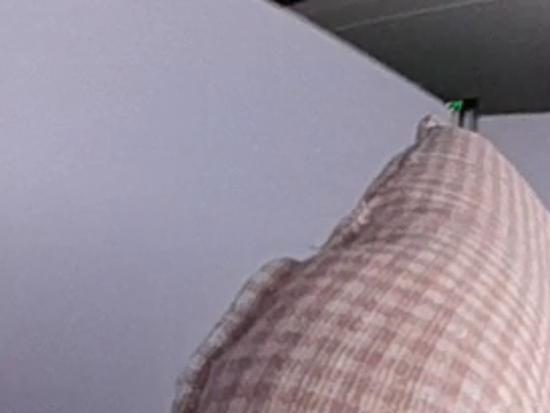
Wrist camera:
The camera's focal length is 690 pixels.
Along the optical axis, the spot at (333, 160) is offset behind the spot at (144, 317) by 8.3 inches.
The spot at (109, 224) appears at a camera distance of 23.7 inches.
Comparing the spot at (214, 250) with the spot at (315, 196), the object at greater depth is the spot at (315, 196).
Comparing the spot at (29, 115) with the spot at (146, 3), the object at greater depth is the spot at (146, 3).
